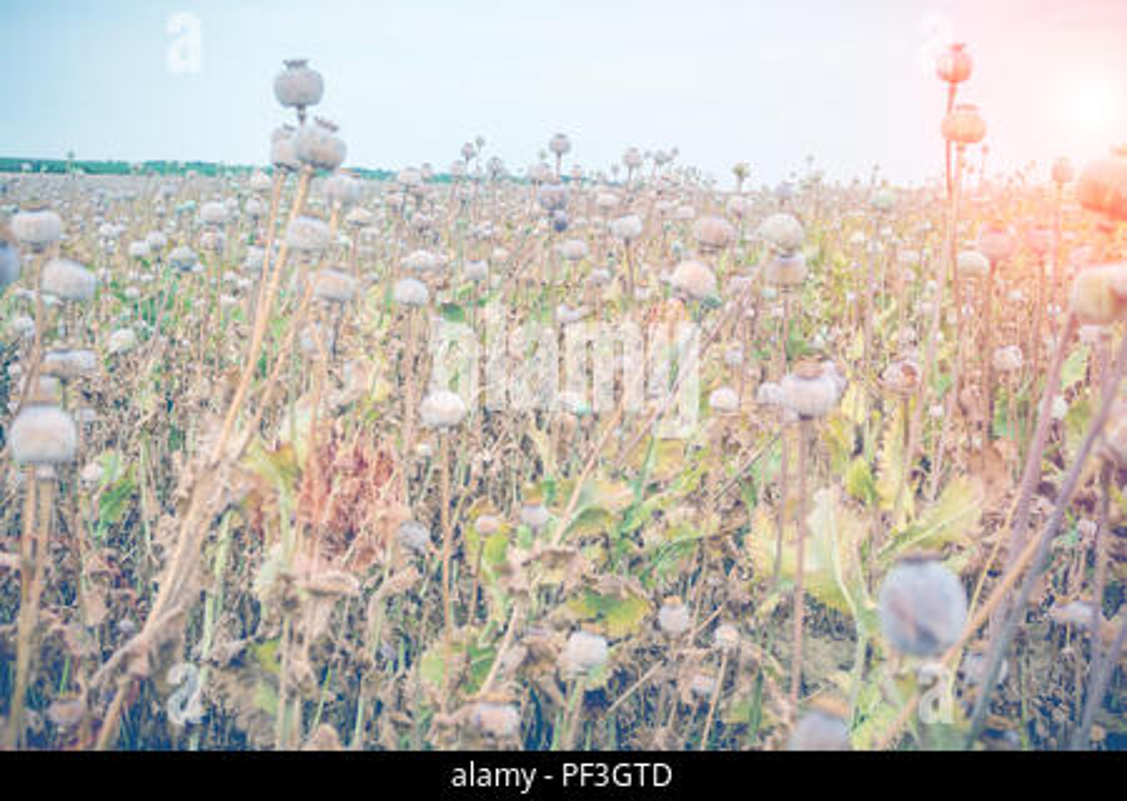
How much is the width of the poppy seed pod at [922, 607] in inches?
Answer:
1.5 inches
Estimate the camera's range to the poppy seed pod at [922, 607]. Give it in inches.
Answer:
19.3 inches
